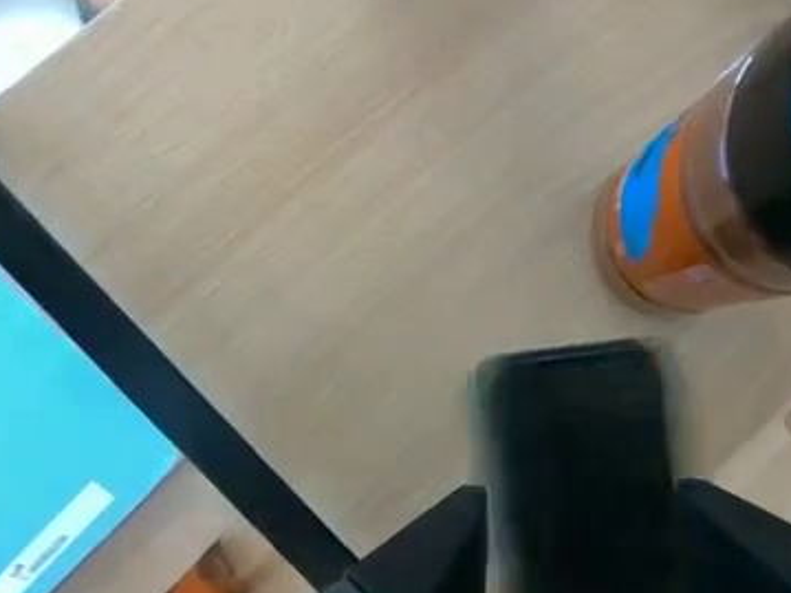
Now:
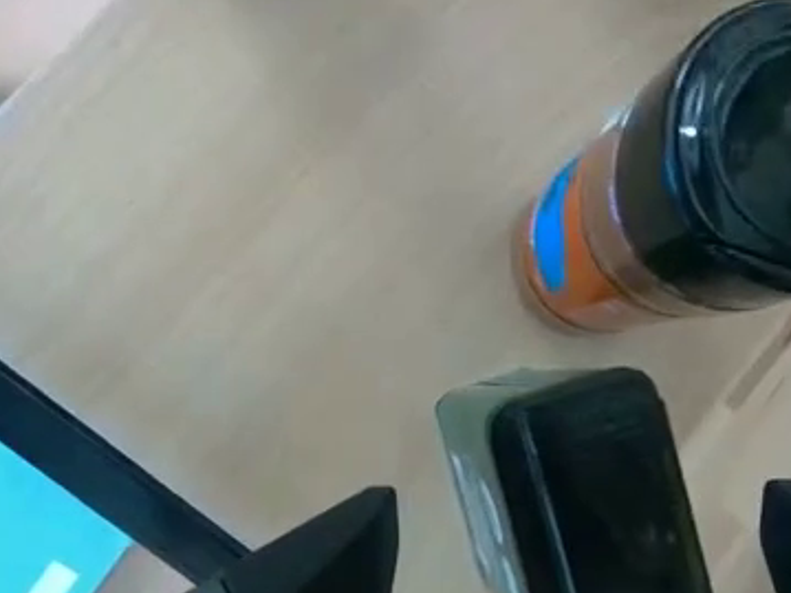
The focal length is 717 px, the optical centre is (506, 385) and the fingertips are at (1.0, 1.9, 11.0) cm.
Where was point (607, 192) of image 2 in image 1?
[715, 145]
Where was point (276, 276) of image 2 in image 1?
[350, 213]
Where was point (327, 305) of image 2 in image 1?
[395, 250]
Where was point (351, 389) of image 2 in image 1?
[406, 339]
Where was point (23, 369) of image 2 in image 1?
[92, 271]
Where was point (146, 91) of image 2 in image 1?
[250, 8]
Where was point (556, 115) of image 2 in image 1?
[656, 84]
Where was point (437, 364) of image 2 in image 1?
[495, 327]
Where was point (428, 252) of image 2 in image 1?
[506, 210]
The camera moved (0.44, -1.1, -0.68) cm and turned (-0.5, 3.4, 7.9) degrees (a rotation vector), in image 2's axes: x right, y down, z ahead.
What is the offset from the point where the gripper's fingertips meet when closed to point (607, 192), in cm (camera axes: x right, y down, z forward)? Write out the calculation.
In image 1: (715, 145)
Lens distortion: small
Corrected for the turn = (715, 145) rotated by (0.5, -3.4, -7.9) degrees = (636, 118)
Parallax in y = 118 - 192 = -74 px
Pixels from centre = 118 - 385 = -267 px
Depth = (focal length * move down - pixels from centre * move ahead) / parallax = (717 * (-1.1) - (-267) * (-0.68)) / (-74) = (-788.7 - 181.56) / (-74) = -970.26 / (-74) = 13.1 cm
Right of the camera = (x - centre x) * depth / focal length = (607 - 506) * 13.1 / 717 = 1.8 cm
Down from the camera = (y - centre y) * depth / focal length = (192 - 385) * 13.1 / 717 = -3.5 cm
Offset = (right, down, depth) - fingertips = (1.8, -3.5, 13.1) - (1.0, 1.9, 11.0) = (0.8, -5.4, 2.1) cm
Is that point where the fingertips would close? no
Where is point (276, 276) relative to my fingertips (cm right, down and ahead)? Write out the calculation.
In image 1: (350, 213)
Lens distortion: small
Corrected for the turn = (350, 213) rotated by (0.5, -3.4, -7.9) degrees = (281, 230)
Parallax in y = 230 - 276 = -46 px
Pixels from centre = 230 - 385 = -155 px
Depth = (focal length * move down - pixels from centre * move ahead) / parallax = (717 * (-1.1) - (-155) * (-0.68)) / (-46) = (-788.7 - 105.4) / (-46) = -894.1 / (-46) = 19.4 cm
Right of the camera = (x - centre x) * depth / focal length = (276 - 506) * 19.4 / 717 = -6.2 cm
Down from the camera = (y - centre y) * depth / focal length = (276 - 385) * 19.4 / 717 = -2.9 cm
Offset = (right, down, depth) - fingertips = (-6.2, -2.9, 19.4) - (1.0, 1.9, 11.0) = (-7.2, -4.8, 8.4) cm
Is that point where the fingertips would close? no
